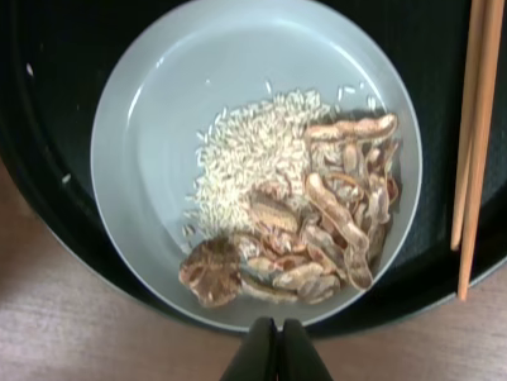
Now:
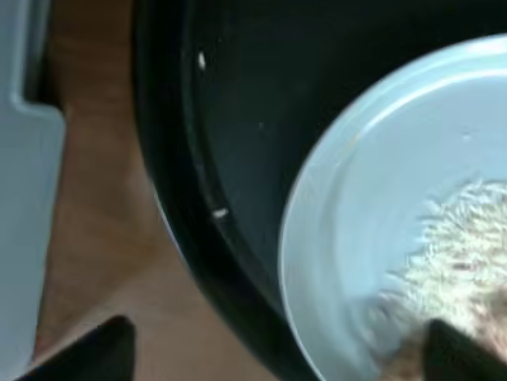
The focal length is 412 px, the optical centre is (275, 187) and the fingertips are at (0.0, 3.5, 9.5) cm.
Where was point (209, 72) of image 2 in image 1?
[37, 76]
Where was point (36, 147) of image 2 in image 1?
out of view
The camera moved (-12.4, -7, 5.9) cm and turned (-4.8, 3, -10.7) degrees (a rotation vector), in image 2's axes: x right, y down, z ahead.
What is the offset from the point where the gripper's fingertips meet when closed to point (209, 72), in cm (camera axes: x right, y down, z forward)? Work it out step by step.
In image 1: (37, 76)
Lens distortion: small
Without the rotation = (37, 76) rotated by (4.8, -3, 10.7) degrees = (29, -14)
Parallax in x = 29 − 209 = -180 px
Pixels from centre = 29 − 275 = -246 px
Depth = (focal length × move right − pixels from centre × move ahead) ÷ parallax = (412 × (-12.4) − (-246) × 5.9) ÷ (-180) = (-5108.8 − (-1451.4)) ÷ (-180) = -3657.4 ÷ (-180) = 20.3 cm
Right of the camera = (x − centre x) × depth ÷ focal length = (209 − 275) × 20.3 ÷ 412 = -3.3 cm
Down from the camera = (y − centre y) × depth ÷ focal length = (72 − 187) × 20.3 ÷ 412 = -5.7 cm
From the fingertips = (right, down, depth) − fingertips = (-3.3, -5.7, 20.3) − (0.0, 3.5, 9.5) = (-3.3, -9.2, 10.8) cm
Would closing now pinch that exact spot? no
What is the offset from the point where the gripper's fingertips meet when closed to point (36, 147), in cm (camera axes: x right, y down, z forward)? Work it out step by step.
In image 1: out of view, so can't triangulate
Estimated depth ≈ 20.3 cm
Right of the camera = (x − centre x) × depth ÷ focal length = (36 − 275) × 20.3 ÷ 412 = -11.8 cm
Down from the camera = (y − centre y) × depth ÷ focal length = (147 − 187) × 20.3 ÷ 412 = -2.0 cm
From the fingertips = (right, down, depth) − fingertips = (-11.8, -2.0, 20.3) − (0.0, 3.5, 9.5) = (-11.8, -5.5, 10.8) cm
Would closing now pinch that exact spot? no
